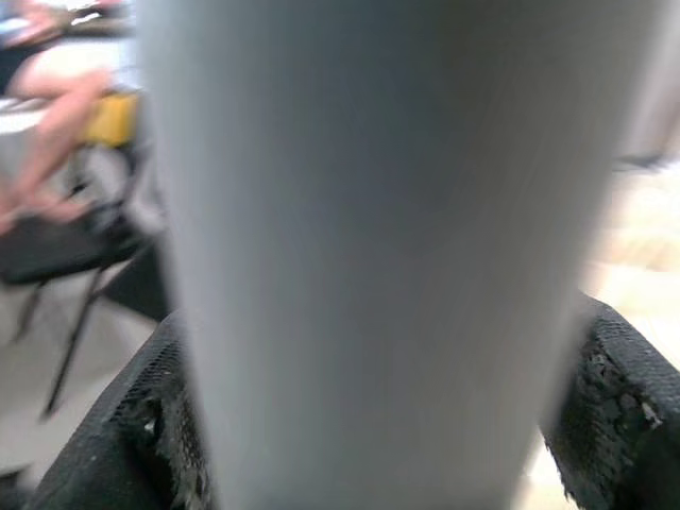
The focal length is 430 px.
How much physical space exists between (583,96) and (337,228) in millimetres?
31

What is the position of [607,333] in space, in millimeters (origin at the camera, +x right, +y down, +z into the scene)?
(43, 13, 69)

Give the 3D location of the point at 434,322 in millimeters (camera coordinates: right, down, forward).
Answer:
(12, 9, 54)

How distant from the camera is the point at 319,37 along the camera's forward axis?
0.145ft

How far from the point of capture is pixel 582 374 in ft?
0.219

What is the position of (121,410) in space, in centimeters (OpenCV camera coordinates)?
(-3.1, 2.2, 6.0)

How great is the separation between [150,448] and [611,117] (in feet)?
0.240

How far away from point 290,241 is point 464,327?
25mm

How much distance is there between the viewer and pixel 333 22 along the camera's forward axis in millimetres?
44

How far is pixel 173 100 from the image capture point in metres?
0.051

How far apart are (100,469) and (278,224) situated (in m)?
0.040

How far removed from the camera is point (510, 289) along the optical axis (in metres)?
0.054

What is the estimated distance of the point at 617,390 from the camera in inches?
2.45

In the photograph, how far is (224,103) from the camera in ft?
0.159

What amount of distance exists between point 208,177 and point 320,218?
15 mm

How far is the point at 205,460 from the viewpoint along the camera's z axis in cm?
7.0

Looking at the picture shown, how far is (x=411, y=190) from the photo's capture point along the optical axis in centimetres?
4.7
